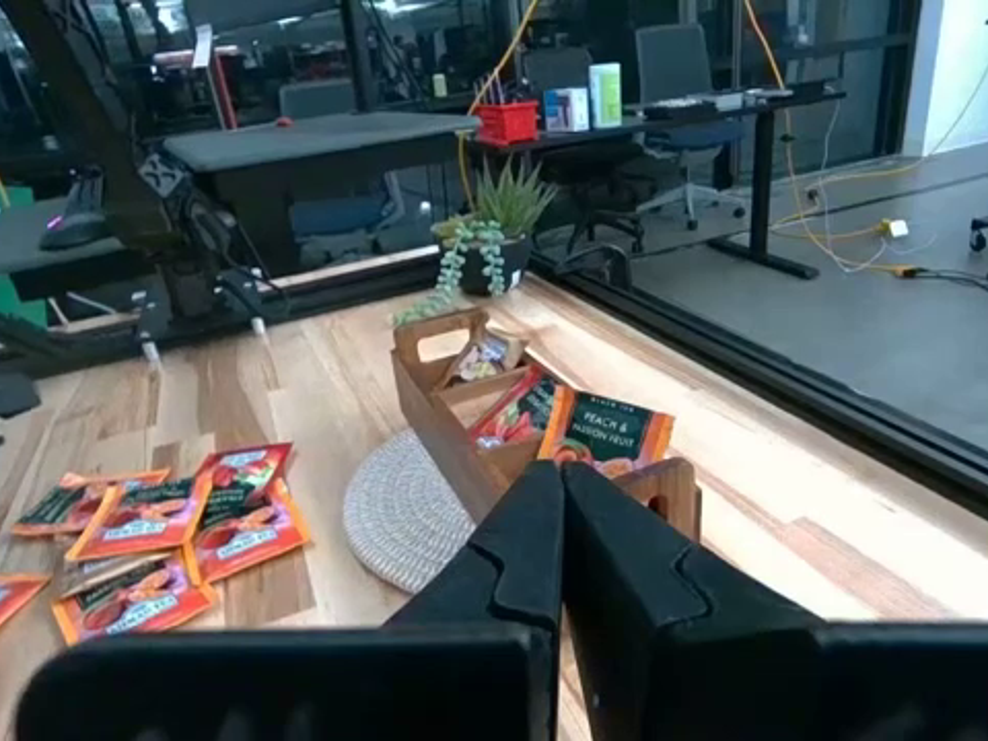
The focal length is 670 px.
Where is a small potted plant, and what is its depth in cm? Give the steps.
Pixel: (484, 239)
Endpoints: (435, 233), (522, 269)
Apparent size = sqrt((522 - 435)**2 + (269 - 233)**2) = 94 px
True size ~ 10.2 cm
Depth = focal length * true size / apparent size = 670 * 10.2 / 94 = 72.7 cm
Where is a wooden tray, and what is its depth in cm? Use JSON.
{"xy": [480, 472], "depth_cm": 33.7}
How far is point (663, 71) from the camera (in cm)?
346.4
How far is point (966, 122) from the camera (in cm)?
484.7
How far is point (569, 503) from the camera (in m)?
0.088
